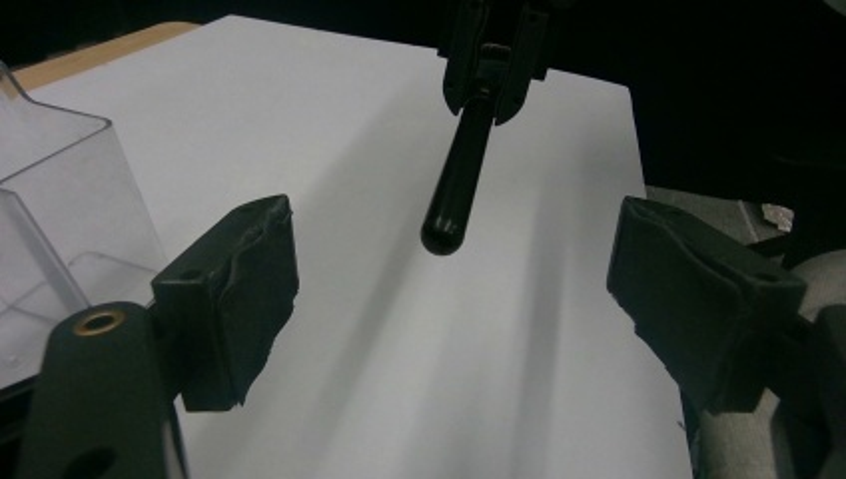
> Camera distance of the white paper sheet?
Approximately 20.5 cm.
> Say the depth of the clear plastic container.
Roughly 16.0 cm.
